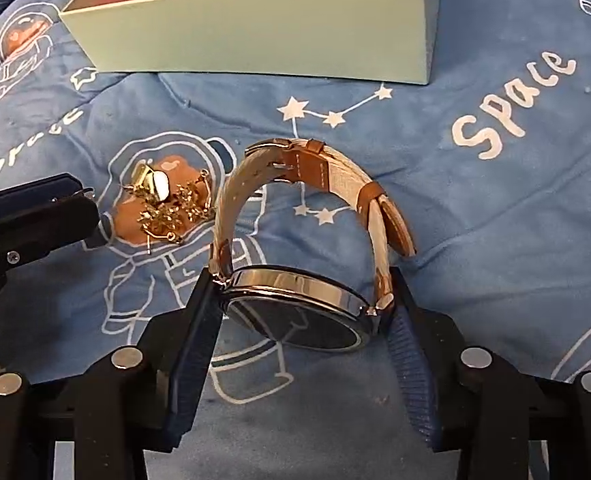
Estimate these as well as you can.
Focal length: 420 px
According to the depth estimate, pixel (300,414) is 12.0 centimetres from the camera.
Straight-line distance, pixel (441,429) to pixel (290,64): 15.9 centimetres.
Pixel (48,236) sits 13.5 centimetres from the camera.
